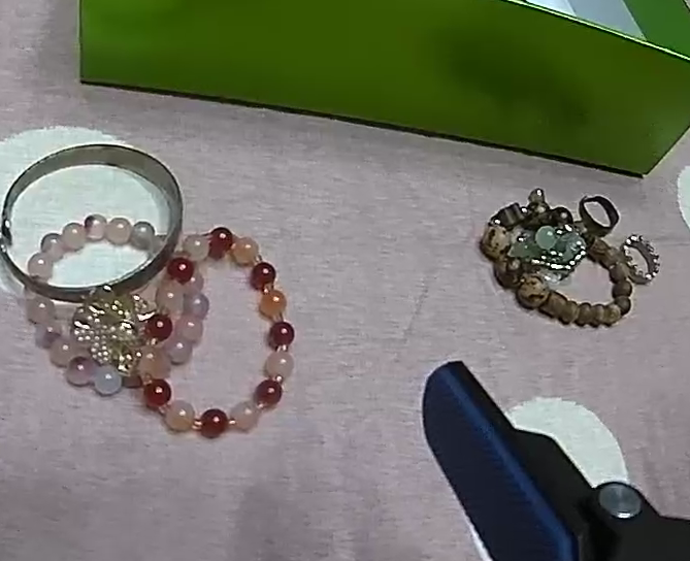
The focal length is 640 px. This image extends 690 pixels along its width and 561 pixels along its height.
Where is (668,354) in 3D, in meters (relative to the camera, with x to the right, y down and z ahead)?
(0.144, 0.036, 0.251)

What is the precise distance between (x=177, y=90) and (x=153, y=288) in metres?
0.084

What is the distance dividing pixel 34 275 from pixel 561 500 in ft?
0.513

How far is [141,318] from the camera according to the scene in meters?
0.171

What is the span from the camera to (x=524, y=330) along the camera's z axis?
0.230 m

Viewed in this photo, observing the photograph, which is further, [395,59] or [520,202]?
[520,202]

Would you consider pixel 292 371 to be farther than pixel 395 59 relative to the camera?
No

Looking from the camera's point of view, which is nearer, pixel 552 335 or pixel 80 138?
pixel 80 138

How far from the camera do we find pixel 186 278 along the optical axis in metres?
0.185

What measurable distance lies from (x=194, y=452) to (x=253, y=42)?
0.445 ft

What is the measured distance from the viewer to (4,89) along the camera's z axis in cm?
20.2

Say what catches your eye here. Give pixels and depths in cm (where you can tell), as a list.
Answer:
- bangle (91, 208)
- box (368, 46): 21.2 cm

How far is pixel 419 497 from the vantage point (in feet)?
0.615

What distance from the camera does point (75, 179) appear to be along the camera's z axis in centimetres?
19.6

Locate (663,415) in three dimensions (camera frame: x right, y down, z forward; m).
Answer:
(0.135, 0.058, 0.236)

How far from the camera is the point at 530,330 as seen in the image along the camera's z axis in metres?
0.230

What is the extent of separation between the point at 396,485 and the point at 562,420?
0.071 meters

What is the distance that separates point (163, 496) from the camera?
16.2 centimetres
